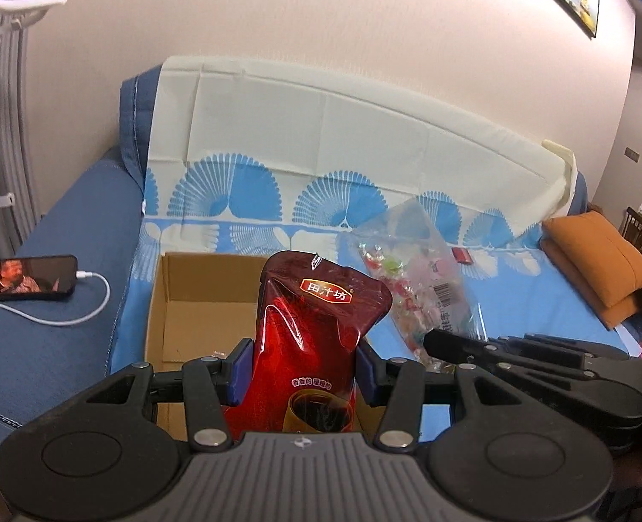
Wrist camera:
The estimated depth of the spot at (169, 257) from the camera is 44.2 centimeters.
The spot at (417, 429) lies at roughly 6.2 centimeters from the camera.
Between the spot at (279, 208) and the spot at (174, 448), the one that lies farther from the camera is the spot at (279, 208).
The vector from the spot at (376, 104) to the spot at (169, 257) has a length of 60.6 centimeters.
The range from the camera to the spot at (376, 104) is 72.1 centimeters.
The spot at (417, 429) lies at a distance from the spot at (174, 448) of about 5.3 centimeters.
